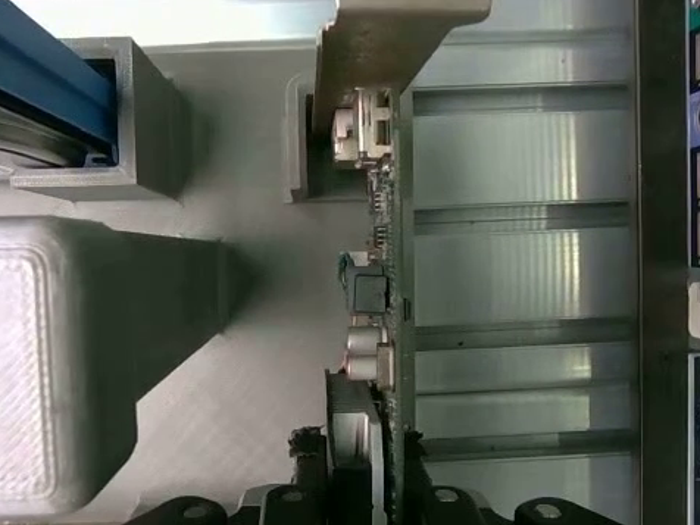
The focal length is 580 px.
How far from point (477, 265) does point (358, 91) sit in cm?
10.0

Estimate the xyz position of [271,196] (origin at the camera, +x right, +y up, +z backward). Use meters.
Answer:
(-0.026, 0.022, -0.190)

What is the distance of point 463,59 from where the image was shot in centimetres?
19.6

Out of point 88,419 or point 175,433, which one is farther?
point 175,433

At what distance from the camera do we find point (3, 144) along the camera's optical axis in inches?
4.74

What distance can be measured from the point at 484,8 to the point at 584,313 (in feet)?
0.494

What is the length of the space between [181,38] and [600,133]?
14.3 centimetres

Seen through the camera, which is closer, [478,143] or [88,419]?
[88,419]

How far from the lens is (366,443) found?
0.400ft

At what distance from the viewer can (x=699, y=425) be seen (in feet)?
0.616

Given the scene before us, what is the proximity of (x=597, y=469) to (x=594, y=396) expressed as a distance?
26 millimetres

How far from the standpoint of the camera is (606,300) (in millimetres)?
200

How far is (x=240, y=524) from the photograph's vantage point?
0.103 meters

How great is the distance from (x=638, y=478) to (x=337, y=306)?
0.379 feet

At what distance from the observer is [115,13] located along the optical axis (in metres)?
0.191

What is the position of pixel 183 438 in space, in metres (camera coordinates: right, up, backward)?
(-0.056, -0.060, -0.191)

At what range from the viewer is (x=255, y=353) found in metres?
0.191

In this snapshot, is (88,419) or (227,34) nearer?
(88,419)

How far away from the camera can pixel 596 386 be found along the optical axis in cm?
20.1

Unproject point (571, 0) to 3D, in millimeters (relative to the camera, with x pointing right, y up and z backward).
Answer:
(73, 86, -196)

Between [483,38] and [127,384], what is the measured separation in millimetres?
173
